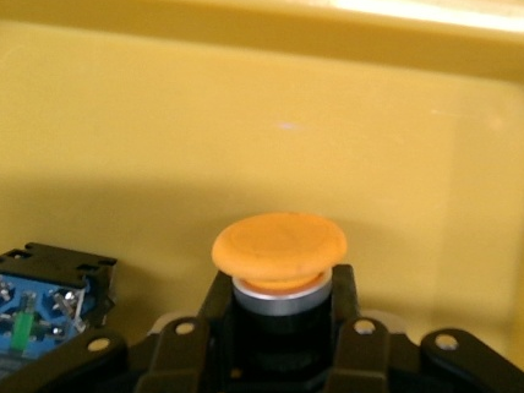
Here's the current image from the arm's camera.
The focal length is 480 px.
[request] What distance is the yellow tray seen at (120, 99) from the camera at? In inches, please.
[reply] 6.7 in
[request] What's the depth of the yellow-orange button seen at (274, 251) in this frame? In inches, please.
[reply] 4.9 in
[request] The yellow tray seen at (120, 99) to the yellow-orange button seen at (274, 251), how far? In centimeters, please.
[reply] 8.5 cm
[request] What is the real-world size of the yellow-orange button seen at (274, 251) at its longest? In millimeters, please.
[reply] 36 mm
